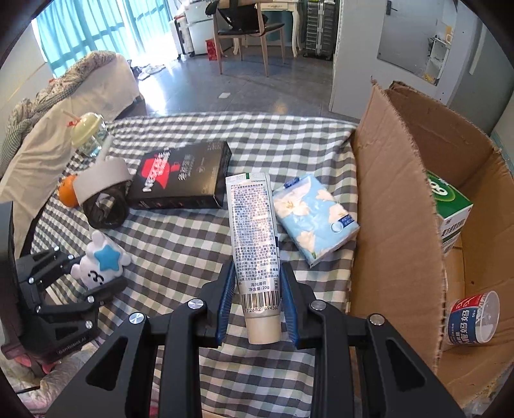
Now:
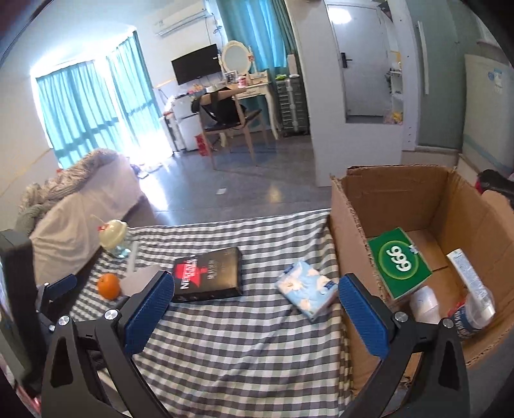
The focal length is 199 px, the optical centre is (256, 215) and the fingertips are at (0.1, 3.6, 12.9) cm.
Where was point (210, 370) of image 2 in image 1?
[164, 310]
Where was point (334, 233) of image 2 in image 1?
[358, 153]
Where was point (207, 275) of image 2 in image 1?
[178, 174]
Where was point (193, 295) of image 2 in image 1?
[157, 201]
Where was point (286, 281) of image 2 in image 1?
[285, 199]
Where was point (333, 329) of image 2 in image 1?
[338, 287]
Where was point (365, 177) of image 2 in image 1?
[411, 101]
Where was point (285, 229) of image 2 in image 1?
[294, 132]
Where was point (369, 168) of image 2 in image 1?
[418, 93]
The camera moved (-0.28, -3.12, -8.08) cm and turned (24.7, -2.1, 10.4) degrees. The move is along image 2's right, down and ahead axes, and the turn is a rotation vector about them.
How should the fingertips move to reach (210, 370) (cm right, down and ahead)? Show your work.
In image 1: (164, 310)
Lens distortion: too large to triangulate
Depth by eye ≈ 18.8 cm
Right of the camera ≈ -5.8 cm
Down from the camera ≈ 19.5 cm
From the fingertips = (right, down, depth) - fingertips = (-5.8, 19.5, 18.8) - (0.1, 3.6, 12.9) = (-5.9, 15.9, 5.9) cm
Is that point where the fingertips would close? no
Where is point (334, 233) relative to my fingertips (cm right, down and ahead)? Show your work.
In image 1: (358, 153)
Lens distortion: too large to triangulate
Depth by eye ≈ 29.1 cm
Right of the camera ≈ 12.1 cm
Down from the camera ≈ 2.8 cm
From the fingertips = (right, down, depth) - fingertips = (12.1, 2.8, 29.1) - (0.1, 3.6, 12.9) = (12.0, -0.8, 16.2) cm
Is that point where the fingertips would close? no
